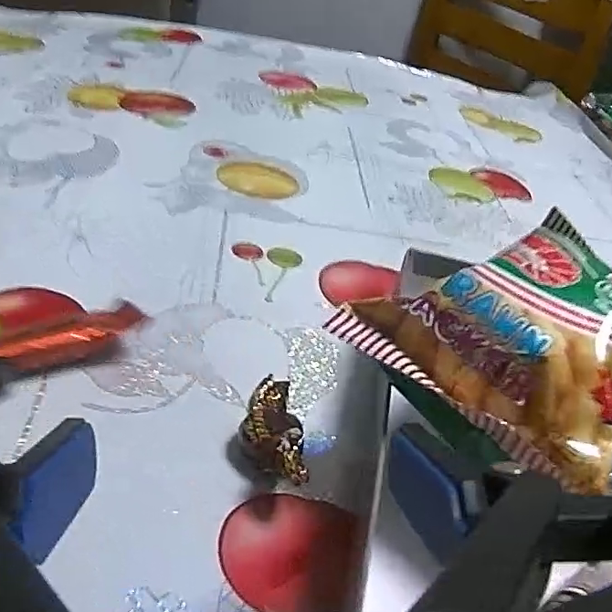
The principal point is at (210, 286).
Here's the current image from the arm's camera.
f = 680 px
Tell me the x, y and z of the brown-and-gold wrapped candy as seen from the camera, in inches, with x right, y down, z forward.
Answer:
(0.5, 2.2, 9.5)
